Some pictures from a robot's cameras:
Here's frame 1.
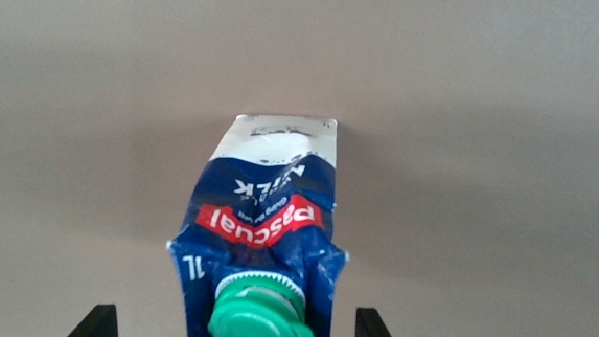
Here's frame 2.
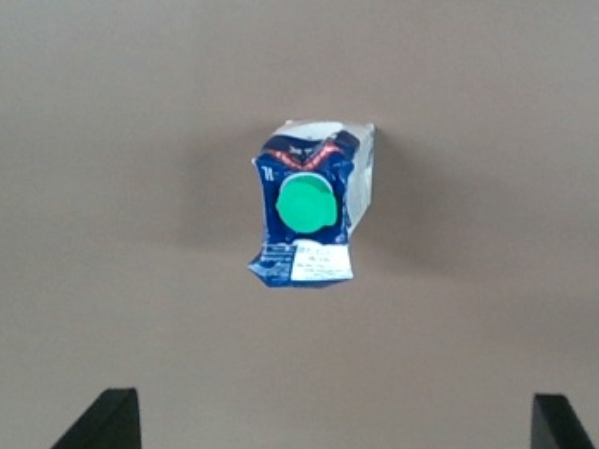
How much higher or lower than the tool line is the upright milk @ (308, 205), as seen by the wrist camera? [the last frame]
1.3 centimetres up
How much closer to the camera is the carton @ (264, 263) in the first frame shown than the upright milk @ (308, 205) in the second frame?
24.2 centimetres
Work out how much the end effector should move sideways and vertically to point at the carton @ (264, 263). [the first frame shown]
1.0 centimetres to the right, 3.2 centimetres up
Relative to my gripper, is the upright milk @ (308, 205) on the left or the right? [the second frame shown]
Left
